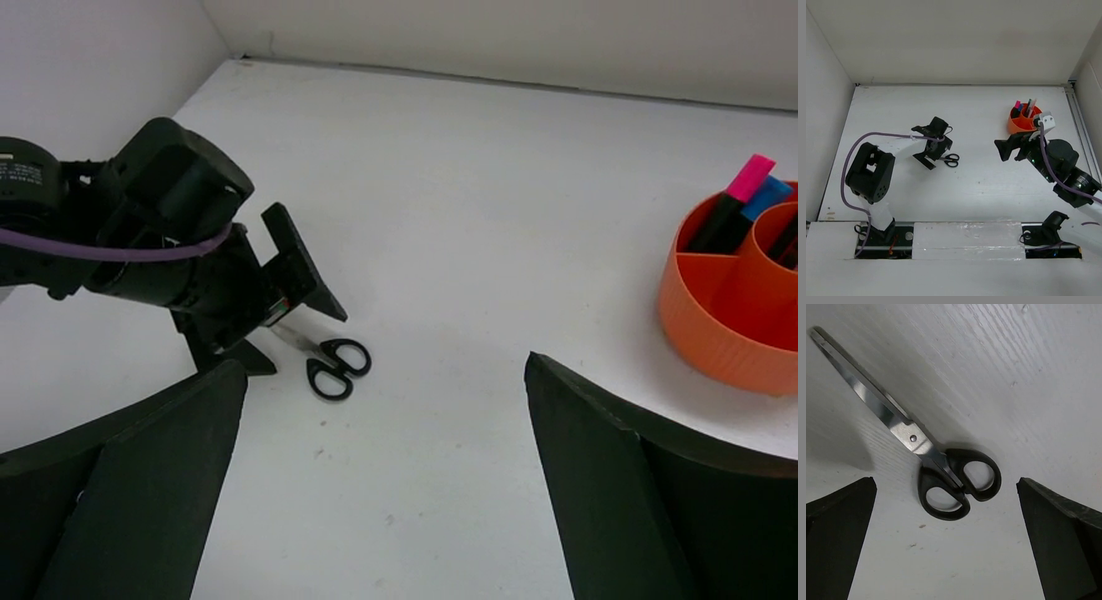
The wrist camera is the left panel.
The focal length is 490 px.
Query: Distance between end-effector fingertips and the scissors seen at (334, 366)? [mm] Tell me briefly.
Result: 346 mm, roughly.
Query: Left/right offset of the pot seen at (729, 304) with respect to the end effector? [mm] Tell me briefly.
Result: Approximately 258 mm right.
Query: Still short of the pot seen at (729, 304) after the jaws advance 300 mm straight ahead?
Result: Nope.
